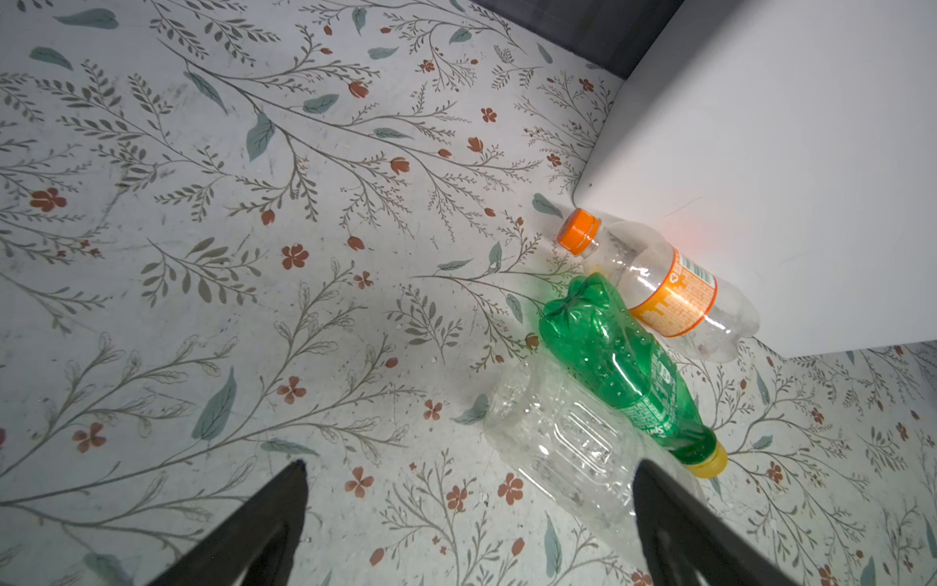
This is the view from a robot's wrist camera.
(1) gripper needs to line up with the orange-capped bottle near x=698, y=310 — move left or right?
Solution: right
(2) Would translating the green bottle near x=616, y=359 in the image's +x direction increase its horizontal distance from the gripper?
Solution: yes
